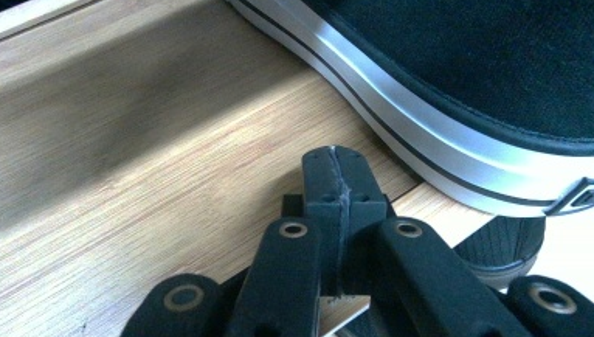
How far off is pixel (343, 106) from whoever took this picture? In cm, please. 13.4 centimeters
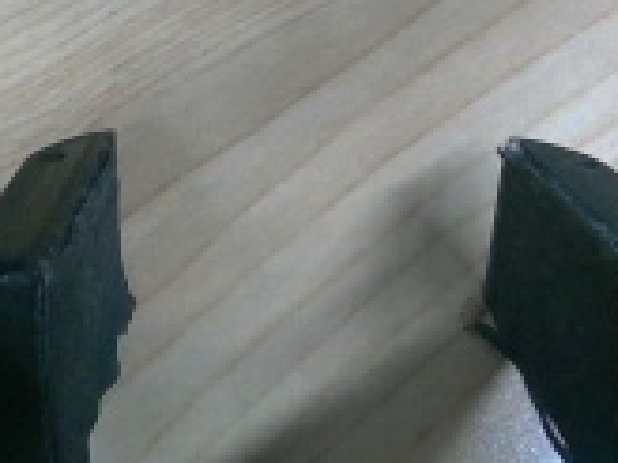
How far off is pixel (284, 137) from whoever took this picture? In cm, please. 11.6 centimeters
